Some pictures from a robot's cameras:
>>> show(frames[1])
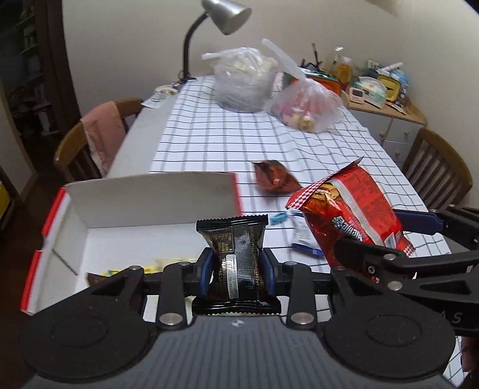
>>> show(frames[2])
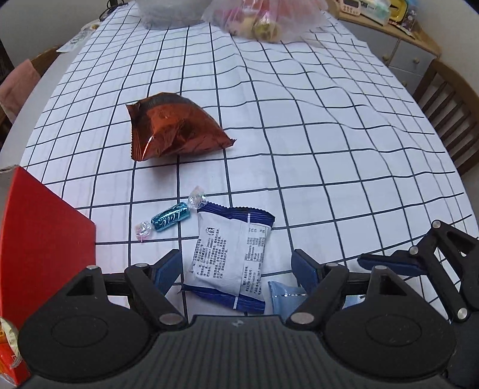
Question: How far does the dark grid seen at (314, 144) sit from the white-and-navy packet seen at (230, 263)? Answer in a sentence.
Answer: Taking depth into account, the white-and-navy packet seen at (230, 263) and the dark grid seen at (314, 144) are 158 millimetres apart.

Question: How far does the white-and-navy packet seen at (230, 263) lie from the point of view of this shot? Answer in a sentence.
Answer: The white-and-navy packet seen at (230, 263) is at a depth of 160 millimetres.

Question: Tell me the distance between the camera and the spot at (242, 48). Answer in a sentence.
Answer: The camera is separated from the spot at (242, 48) by 318 millimetres.

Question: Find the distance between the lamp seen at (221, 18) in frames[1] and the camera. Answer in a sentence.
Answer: The camera depth at the lamp seen at (221, 18) in frames[1] is 555 millimetres.

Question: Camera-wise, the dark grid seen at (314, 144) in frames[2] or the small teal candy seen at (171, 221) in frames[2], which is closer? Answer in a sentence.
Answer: Of the dark grid seen at (314, 144) in frames[2] and the small teal candy seen at (171, 221) in frames[2], the one in front from the camera's view is the small teal candy.

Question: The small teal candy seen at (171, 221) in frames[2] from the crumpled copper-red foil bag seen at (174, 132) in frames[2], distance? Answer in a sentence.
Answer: As the crow flies, the small teal candy seen at (171, 221) in frames[2] to the crumpled copper-red foil bag seen at (174, 132) in frames[2] is 74 millimetres.

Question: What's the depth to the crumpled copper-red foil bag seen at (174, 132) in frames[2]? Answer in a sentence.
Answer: The distance from the camera to the crumpled copper-red foil bag seen at (174, 132) in frames[2] is 171 millimetres.

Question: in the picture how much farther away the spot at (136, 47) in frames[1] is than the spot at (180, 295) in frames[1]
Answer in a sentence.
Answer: The spot at (136, 47) in frames[1] is more remote from the camera than the spot at (180, 295) in frames[1] by 704 millimetres.

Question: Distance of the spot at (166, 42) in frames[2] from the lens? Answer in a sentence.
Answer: Looking through the camera, the spot at (166, 42) in frames[2] is about 336 millimetres away.

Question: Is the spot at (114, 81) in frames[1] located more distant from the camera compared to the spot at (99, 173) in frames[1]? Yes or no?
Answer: Yes

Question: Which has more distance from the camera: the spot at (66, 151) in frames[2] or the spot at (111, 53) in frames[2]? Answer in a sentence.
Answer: Depth comparison of the spot at (111, 53) in frames[2] and the spot at (66, 151) in frames[2]: the farther is the spot at (111, 53) in frames[2].

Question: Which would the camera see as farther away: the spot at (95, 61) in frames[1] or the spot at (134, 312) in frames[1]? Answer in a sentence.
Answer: Of the pair the spot at (95, 61) in frames[1] and the spot at (134, 312) in frames[1], the one farther out is the spot at (95, 61) in frames[1].

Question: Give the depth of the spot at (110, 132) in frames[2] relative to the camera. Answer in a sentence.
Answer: The spot at (110, 132) in frames[2] is at a depth of 234 millimetres.

